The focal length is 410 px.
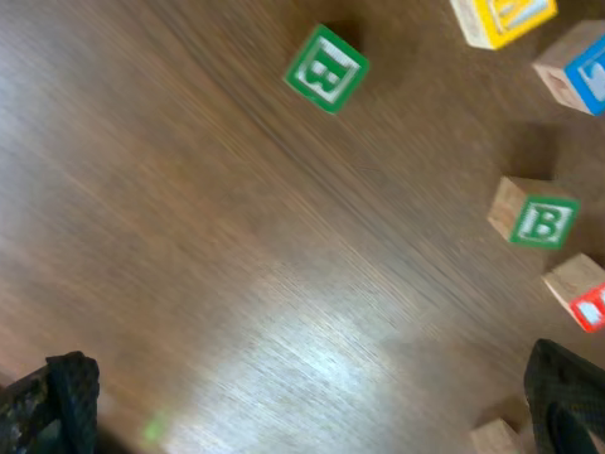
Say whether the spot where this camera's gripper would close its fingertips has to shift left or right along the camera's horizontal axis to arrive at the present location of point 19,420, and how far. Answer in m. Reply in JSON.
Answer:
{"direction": "left", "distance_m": 0.046}

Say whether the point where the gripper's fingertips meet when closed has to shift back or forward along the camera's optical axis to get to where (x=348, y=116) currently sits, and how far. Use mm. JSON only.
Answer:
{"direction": "forward", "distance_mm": 134}

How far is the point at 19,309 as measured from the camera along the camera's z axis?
29.7 cm

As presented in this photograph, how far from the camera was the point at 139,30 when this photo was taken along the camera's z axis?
0.692 ft

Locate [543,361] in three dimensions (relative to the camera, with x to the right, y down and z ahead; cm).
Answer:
(4.9, 2.7, 8.3)

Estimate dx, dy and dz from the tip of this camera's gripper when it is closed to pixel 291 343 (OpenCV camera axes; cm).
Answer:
(-0.6, 5.3, 21.1)

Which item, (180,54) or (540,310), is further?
(540,310)

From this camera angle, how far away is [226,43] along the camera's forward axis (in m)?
0.213

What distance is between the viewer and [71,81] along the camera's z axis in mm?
223

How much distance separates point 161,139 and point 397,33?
0.465ft

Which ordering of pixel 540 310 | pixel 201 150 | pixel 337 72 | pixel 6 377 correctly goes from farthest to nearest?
pixel 6 377
pixel 540 310
pixel 201 150
pixel 337 72

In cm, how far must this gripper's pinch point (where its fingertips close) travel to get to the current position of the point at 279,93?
16.8

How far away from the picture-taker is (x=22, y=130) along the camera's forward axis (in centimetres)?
23.6

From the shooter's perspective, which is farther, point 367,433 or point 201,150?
point 367,433

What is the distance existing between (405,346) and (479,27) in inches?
8.48

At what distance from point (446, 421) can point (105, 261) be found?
29.9 centimetres

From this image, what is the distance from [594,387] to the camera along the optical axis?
0.070 m

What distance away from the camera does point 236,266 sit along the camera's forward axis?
276 mm

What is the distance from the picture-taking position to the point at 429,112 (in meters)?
0.228

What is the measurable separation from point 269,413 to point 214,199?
196mm

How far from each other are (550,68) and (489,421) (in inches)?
11.13

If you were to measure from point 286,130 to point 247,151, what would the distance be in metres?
0.026

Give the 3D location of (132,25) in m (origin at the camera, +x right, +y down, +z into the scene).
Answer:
(-0.088, -0.104, 0.210)

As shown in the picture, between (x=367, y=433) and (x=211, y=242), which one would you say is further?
(x=367, y=433)

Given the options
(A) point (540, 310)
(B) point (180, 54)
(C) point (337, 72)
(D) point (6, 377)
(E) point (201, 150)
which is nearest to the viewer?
(C) point (337, 72)

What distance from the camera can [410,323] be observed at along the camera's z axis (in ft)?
0.968

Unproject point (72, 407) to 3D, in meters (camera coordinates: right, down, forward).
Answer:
(-0.044, 0.035, 0.077)
